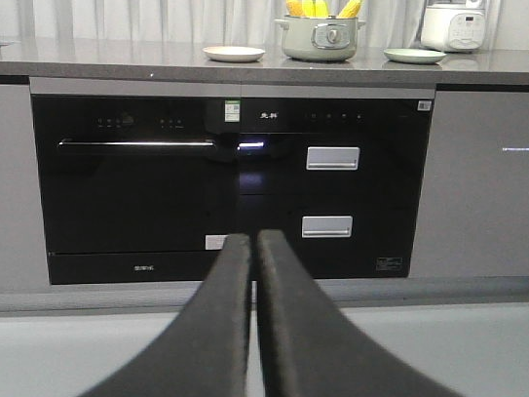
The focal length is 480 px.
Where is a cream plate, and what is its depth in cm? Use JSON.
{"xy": [222, 52], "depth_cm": 155.2}
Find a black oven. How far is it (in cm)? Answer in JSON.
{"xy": [149, 178], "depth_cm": 143.5}
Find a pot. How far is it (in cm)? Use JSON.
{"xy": [314, 39], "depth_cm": 145.1}
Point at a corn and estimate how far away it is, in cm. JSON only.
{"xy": [351, 10], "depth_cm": 150.7}
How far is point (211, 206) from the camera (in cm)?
148.9
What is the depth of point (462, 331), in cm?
154.3
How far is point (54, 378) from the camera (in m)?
1.29
